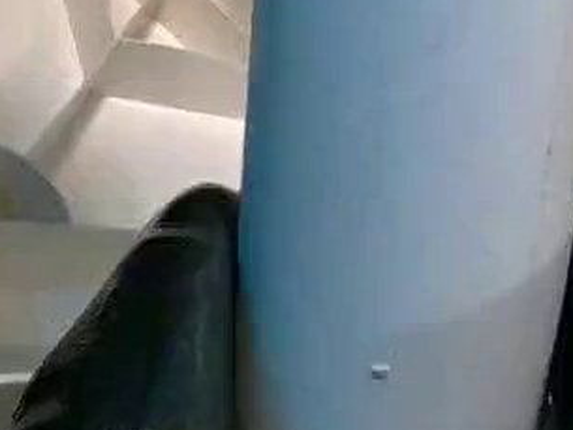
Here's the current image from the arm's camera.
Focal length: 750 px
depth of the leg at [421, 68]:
2.7 inches.
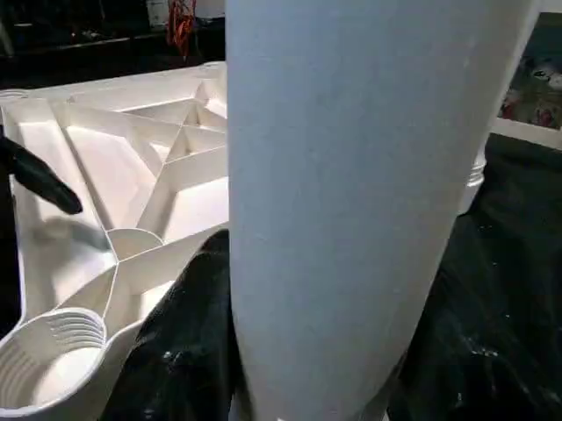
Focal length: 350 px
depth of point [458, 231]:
12.5 inches.
